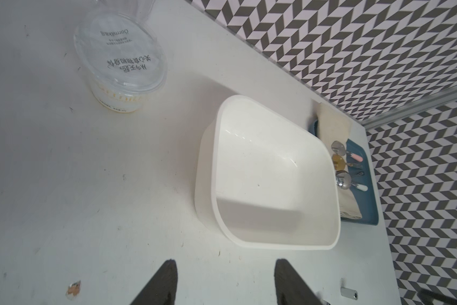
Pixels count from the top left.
Relative to the gripper, the small socket at pixel (347, 293) is on the right.
For the arm to point straight at the small socket at pixel (347, 293), its up/down shift in the gripper's own frame is 12.0 in down.
Only counting the approach direction, the small socket at pixel (347, 293) is forward of the fingertip plane by 5.8 in.
